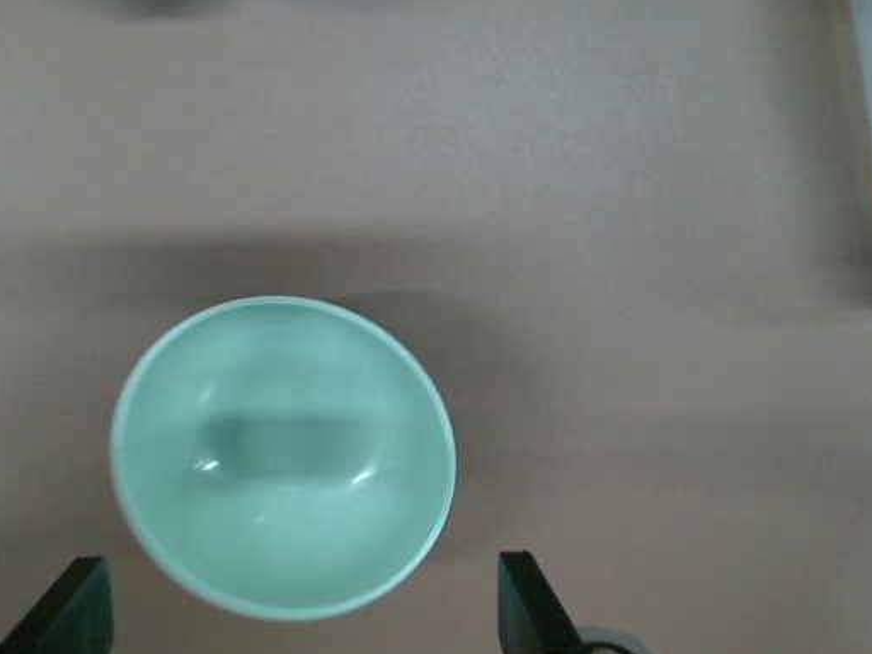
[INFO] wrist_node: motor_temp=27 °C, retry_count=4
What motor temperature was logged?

27 °C

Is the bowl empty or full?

The bowl is empty.

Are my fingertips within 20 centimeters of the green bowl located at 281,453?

yes

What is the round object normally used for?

Holding food

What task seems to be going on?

Reaching for a bowl with a gripper

